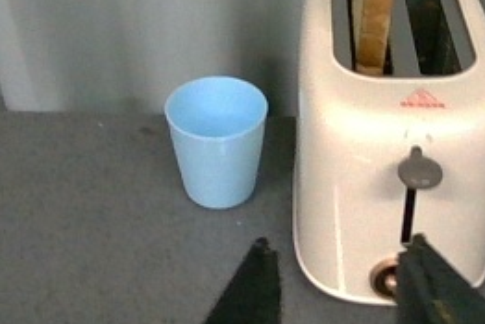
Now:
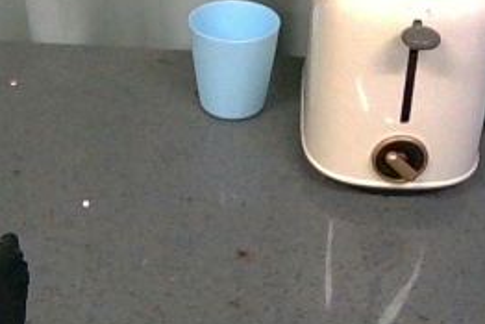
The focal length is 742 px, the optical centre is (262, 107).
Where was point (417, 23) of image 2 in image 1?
[416, 151]
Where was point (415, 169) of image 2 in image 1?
hidden
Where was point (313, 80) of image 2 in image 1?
[304, 193]
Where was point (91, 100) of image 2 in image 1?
[67, 188]
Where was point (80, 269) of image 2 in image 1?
out of view
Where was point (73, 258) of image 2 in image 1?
out of view
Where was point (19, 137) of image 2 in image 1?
out of view
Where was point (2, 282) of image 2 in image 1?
on the gripper
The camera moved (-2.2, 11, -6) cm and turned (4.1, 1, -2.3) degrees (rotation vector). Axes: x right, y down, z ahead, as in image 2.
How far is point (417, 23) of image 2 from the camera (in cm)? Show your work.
Match in image 1: (416, 151)
Lens distortion: small
Corrected for the turn = (416, 151) rotated by (-4.1, -1, 2.3) degrees = (401, 210)
Shift in y = 210 - 23 = 187 px
Pixels from centre = 210 - 107 = 103 px
Depth = (focal length × move down - pixels from centre × move ahead) / shift = (742 × 11 - 103 × (-6)) / 187 = (8162 - (-618)) / 187 = 8780 / 187 = 47.0 cm
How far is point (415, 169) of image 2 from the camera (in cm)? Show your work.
Match in image 1: hidden, so can't triangulate
Estimated depth ≈ 53.1 cm
